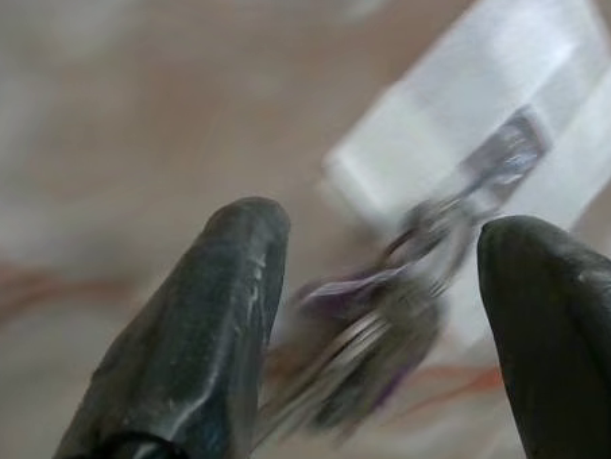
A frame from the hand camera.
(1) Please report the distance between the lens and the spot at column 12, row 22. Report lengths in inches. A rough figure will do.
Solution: Roughly 4 inches
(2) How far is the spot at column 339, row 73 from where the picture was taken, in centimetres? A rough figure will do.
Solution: Roughly 13 centimetres
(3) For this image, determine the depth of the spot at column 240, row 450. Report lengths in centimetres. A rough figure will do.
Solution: Roughly 6 centimetres
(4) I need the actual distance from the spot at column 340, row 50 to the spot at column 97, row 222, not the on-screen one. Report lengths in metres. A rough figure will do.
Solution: Roughly 0.07 metres
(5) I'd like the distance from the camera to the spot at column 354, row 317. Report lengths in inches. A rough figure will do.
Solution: Roughly 6 inches
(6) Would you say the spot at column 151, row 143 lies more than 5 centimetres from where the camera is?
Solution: Yes
